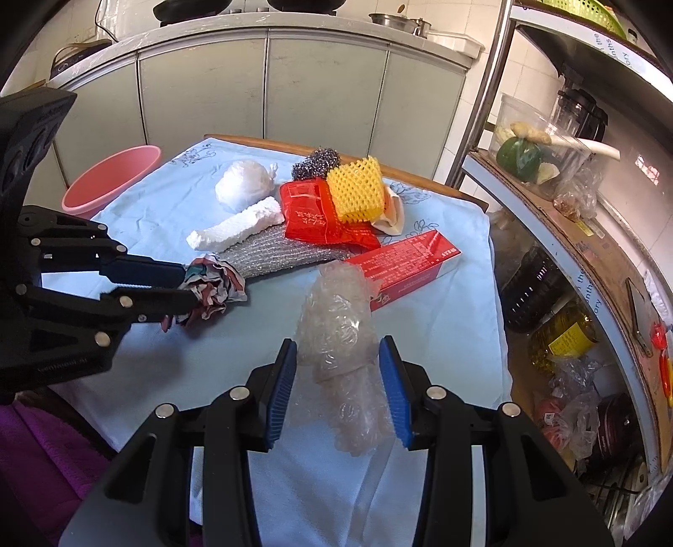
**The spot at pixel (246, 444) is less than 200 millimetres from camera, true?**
Yes

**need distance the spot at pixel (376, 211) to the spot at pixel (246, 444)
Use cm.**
21.6 centimetres

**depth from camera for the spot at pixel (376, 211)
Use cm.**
23.6 centimetres

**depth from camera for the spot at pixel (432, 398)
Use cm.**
7.3 centimetres

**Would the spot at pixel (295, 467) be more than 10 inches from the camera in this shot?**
No

